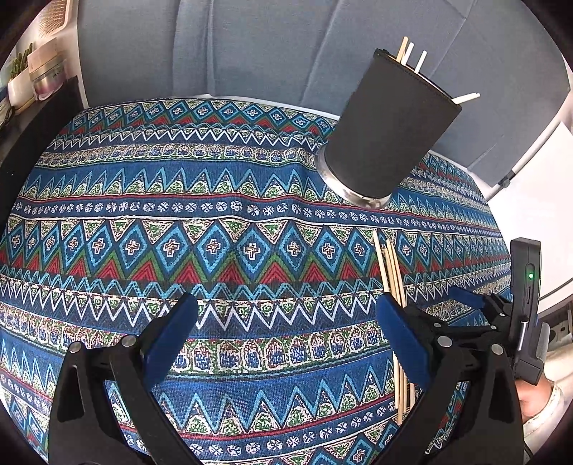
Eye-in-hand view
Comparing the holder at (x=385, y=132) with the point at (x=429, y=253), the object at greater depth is the point at (x=429, y=253).
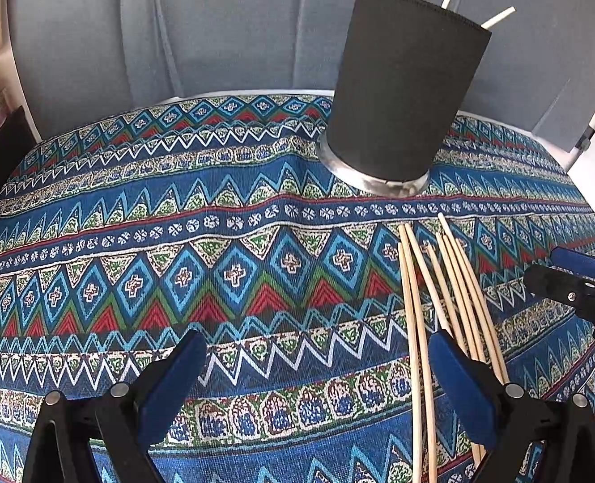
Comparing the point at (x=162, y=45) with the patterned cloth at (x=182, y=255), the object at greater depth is the point at (x=162, y=45).
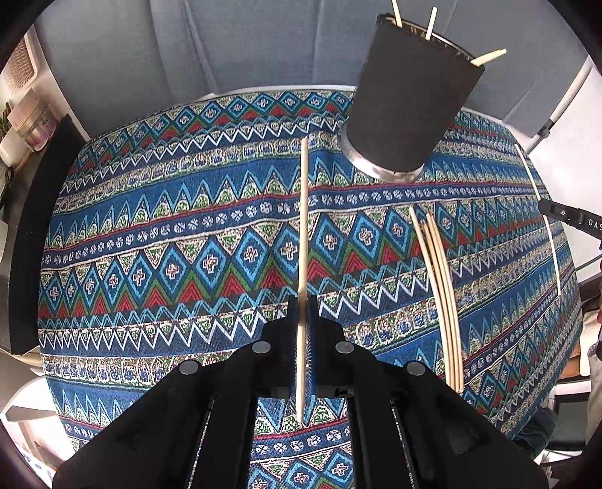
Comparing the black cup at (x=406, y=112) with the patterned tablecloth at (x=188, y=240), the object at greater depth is the patterned tablecloth.
